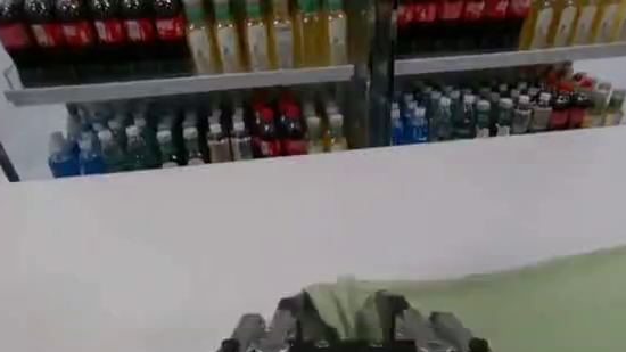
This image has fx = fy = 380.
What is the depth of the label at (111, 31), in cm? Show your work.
Physical size ≈ 6.5 cm
Edges: (97, 33), (124, 30)
Size in pixels = √((124 - 97)² + (33 - 30)²) = 27 px
Depth = focal length × physical size / size in pixels = 380 × 6.5 / 27 = 91.5 cm
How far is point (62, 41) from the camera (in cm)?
90.7
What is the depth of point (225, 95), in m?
1.225
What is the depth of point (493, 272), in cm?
25.0
